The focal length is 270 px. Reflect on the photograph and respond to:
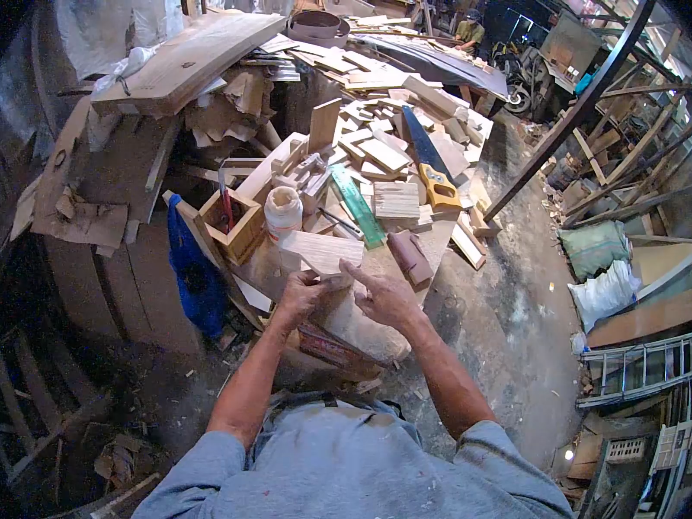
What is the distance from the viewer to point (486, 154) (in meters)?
2.28

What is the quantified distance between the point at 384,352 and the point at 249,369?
28.1 centimetres

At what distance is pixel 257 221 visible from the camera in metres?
0.57

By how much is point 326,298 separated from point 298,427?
27.8 cm

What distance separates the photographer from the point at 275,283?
1.863 feet

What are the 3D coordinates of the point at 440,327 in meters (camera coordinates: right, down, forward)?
(0.570, 0.404, 1.494)

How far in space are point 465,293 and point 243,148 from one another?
1.51m

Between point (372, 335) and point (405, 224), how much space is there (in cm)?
29.3

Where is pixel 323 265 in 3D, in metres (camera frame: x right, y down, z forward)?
(-0.041, 0.011, 0.487)

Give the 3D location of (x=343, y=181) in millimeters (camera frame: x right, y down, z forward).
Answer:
(-6, -204, 677)

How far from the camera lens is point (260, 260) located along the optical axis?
57.3 cm

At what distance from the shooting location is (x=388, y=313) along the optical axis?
446 mm

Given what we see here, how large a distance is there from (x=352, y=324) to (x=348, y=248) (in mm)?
164

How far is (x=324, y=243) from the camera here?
20.04 inches

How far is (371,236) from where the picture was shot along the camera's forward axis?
0.63 meters

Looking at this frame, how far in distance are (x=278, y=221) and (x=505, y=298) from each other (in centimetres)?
174.0

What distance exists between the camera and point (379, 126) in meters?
0.81

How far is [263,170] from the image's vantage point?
58.0 cm
